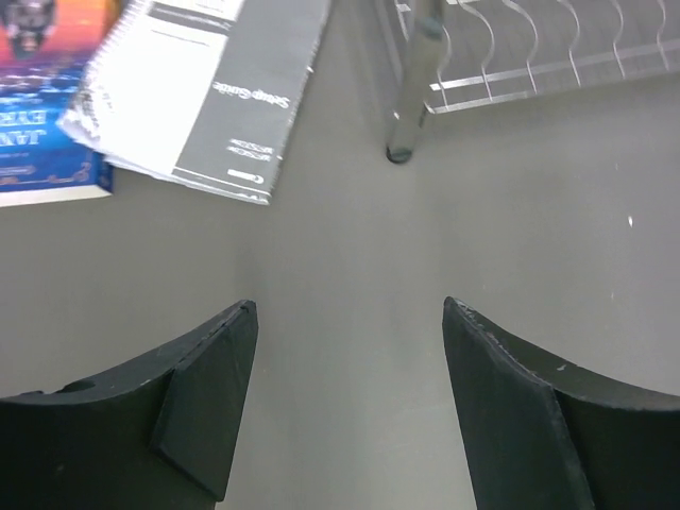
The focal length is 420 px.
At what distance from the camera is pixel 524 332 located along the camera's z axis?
1.120 ft

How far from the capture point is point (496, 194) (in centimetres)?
36.9

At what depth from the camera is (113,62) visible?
372mm

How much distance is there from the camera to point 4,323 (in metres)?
0.35

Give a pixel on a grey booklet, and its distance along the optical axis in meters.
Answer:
(213, 85), 0.383 meters

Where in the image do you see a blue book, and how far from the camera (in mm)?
[44,159], 353 mm

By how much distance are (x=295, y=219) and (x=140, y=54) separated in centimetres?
21.5

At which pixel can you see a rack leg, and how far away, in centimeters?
[406,96], 28.7 centimeters

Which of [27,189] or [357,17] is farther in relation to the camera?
[357,17]

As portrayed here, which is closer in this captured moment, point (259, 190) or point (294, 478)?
point (294, 478)

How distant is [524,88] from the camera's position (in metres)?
0.33

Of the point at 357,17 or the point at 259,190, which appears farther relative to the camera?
the point at 357,17

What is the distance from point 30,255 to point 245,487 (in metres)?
0.27

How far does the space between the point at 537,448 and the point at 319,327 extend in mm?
278

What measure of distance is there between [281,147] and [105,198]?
165mm

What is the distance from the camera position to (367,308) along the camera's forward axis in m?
0.35

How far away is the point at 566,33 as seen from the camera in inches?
13.79

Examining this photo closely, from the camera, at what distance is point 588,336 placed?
340mm

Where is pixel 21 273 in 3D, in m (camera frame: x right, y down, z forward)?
(-0.282, 0.016, 0.357)

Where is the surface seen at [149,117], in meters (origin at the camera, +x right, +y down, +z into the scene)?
(-0.175, -0.123, 0.367)
